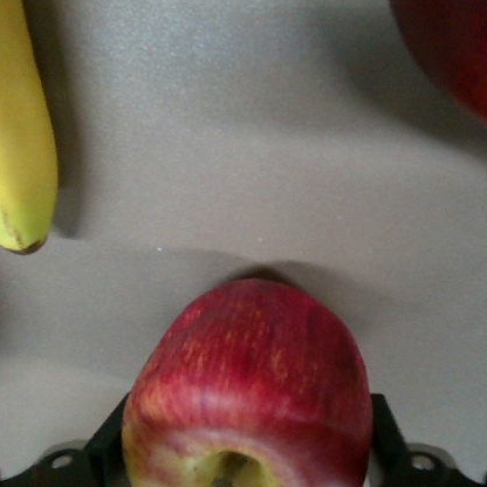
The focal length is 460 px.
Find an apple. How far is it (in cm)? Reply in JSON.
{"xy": [247, 430], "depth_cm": 10.8}
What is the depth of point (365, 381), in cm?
13.4
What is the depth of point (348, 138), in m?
0.138
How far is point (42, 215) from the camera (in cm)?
13.8
